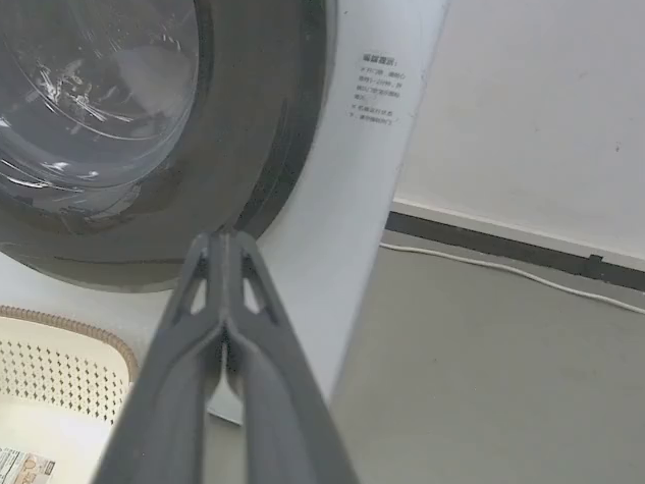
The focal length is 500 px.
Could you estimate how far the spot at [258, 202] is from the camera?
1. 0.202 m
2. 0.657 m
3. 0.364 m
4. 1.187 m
3
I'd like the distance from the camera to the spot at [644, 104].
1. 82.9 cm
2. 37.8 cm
1
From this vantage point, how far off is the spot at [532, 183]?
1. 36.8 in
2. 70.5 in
1
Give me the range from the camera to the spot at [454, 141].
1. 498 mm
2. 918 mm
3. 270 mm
2
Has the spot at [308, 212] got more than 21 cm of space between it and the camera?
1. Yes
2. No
1
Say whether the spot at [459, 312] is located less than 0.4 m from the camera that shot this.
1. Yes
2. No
2
